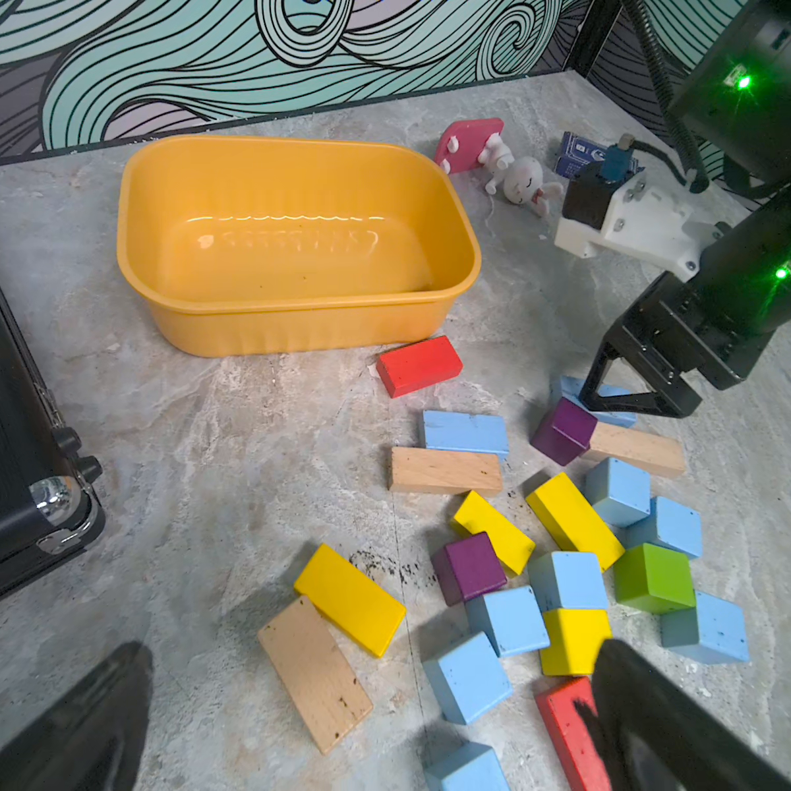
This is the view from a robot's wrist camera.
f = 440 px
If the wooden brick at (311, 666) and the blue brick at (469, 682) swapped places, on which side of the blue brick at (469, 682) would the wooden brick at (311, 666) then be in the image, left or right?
Right.

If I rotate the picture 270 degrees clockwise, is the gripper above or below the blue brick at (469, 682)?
Below.

